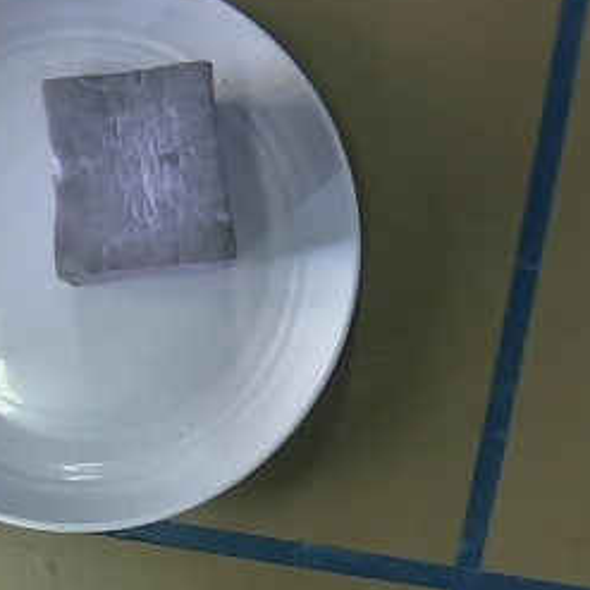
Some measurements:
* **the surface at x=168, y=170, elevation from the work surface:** 4 cm.
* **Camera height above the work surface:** 42 cm.
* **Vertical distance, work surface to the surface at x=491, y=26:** 0 cm.
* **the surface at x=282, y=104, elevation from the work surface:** 2 cm.
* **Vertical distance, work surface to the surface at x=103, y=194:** 4 cm.
